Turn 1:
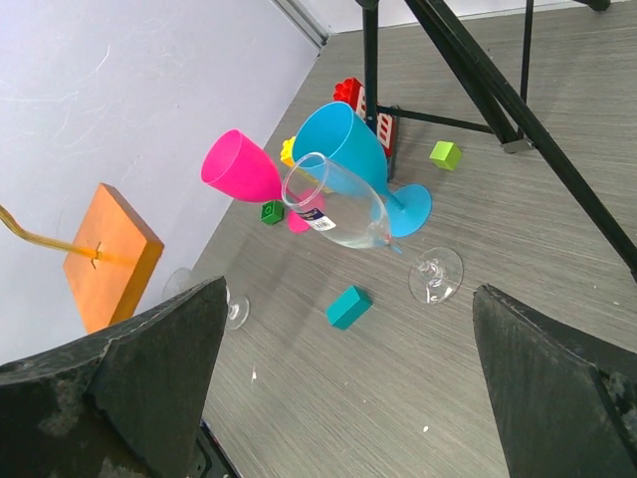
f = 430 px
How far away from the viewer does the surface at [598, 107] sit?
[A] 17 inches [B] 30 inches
A
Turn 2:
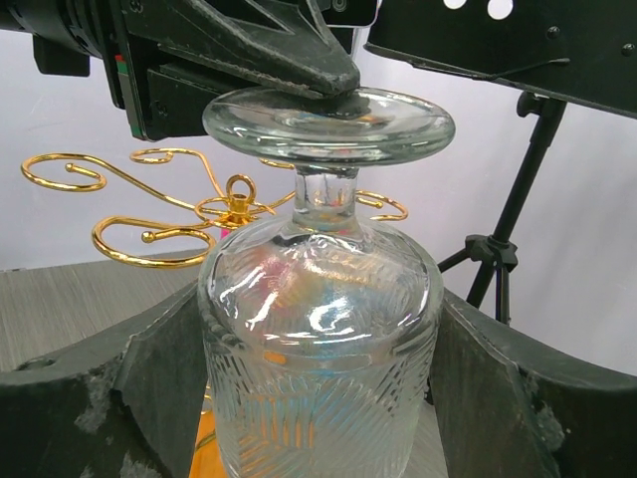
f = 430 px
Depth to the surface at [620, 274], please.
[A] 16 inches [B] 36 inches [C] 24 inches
C
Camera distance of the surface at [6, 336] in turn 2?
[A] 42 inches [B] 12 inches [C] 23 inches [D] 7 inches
C
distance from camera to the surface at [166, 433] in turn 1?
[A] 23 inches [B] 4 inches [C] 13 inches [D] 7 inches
B
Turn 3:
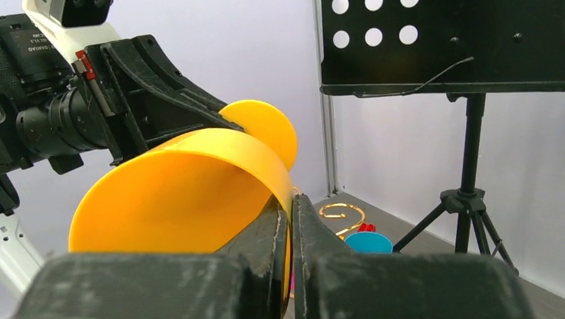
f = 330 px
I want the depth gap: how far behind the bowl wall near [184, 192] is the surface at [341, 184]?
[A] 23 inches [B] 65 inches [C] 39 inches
C
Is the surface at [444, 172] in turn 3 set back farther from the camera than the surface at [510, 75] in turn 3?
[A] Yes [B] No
A
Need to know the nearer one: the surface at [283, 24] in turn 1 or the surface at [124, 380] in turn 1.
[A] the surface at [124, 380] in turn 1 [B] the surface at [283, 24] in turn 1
A
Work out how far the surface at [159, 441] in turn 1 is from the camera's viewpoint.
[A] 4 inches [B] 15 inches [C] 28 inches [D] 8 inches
A
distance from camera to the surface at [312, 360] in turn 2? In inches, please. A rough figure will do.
4 inches.
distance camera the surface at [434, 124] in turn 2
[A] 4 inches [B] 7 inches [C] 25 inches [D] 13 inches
A
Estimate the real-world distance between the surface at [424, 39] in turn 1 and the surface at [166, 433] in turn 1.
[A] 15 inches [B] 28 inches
B
